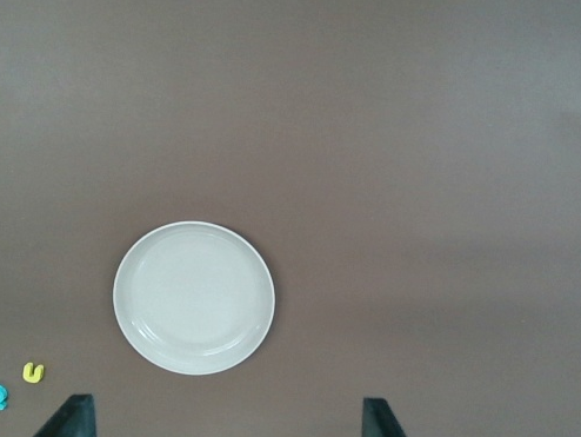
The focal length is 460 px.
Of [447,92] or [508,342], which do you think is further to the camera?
[508,342]

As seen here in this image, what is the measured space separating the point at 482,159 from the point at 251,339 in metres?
0.358

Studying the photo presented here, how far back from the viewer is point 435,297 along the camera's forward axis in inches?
23.05

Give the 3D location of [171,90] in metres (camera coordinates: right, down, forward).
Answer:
(-0.140, -0.150, 0.532)

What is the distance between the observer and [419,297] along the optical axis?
58.5 cm

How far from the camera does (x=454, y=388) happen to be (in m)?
0.605

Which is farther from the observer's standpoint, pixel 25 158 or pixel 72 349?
pixel 72 349

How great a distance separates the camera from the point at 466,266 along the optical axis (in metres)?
0.582

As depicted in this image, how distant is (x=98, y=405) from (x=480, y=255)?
54.1 cm

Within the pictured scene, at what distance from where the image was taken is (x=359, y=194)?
561 mm

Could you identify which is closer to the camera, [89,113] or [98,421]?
[89,113]

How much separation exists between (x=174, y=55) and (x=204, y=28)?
45 mm

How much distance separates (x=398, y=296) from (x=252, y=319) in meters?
0.188

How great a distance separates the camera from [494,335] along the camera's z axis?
1.957ft

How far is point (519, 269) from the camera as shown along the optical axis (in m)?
0.585

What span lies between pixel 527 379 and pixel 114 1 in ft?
2.279

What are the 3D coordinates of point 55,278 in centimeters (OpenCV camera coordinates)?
(-30.1, 7.7, 56.1)

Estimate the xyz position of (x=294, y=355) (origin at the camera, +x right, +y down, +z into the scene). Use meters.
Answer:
(0.005, 0.179, 0.590)

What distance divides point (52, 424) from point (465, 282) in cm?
54.7

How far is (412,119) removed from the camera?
21.68 inches

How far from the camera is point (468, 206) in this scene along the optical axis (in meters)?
0.570
